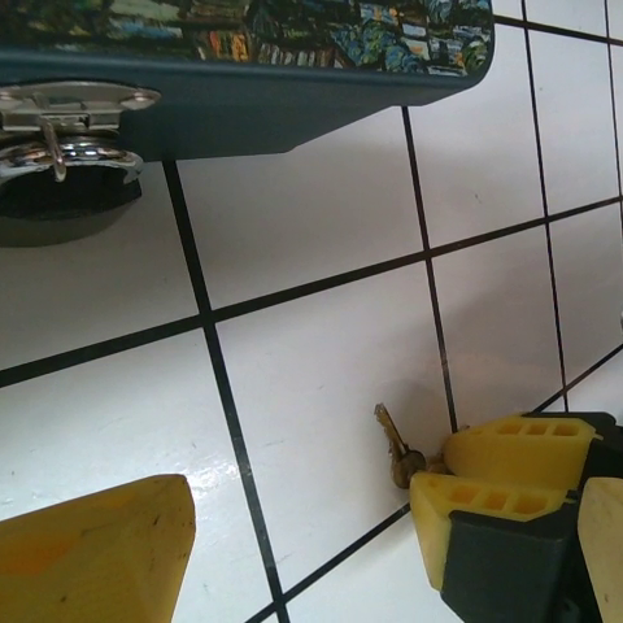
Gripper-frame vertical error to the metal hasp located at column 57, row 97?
6.8 centimetres up.
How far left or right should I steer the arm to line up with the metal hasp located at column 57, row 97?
4.3 centimetres left.
